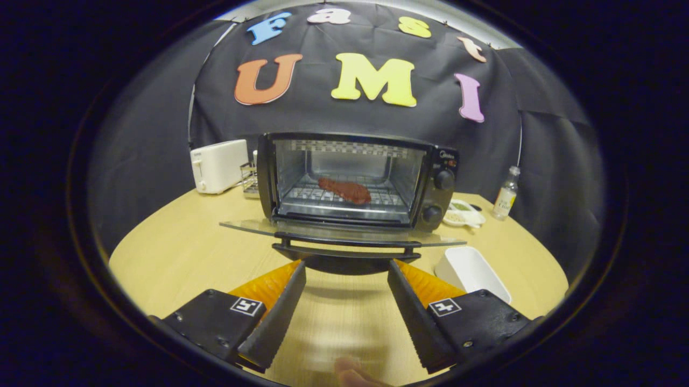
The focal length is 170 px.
Relative to the camera, point (205, 200) sits at a depth of 39 centimetres.
The camera is separated from the black toaster oven at (441, 161) by 25 centimetres.
Looking through the camera, the empty white tray at (473, 271) is about 19 centimetres away.
The distance from the camera to the small dish at (463, 213) comes out to 41 centimetres.
In the real scene, the white toaster at (218, 165) and point (233, 220) are separated by 23 centimetres, point to point.
The small dish at (463, 213) lies at a distance from the black toaster oven at (441, 161) of about 26 centimetres.
